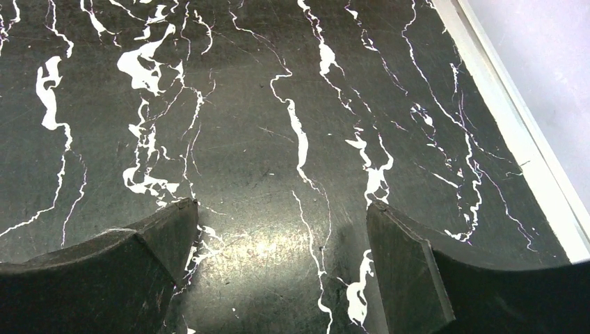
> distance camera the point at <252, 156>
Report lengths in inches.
7 inches
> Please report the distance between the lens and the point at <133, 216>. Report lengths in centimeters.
16 centimeters
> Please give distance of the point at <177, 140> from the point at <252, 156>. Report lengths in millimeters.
45 millimeters
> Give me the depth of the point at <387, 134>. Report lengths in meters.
0.20 meters
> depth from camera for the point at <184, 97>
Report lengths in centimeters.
19 centimeters
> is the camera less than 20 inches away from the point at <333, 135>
yes
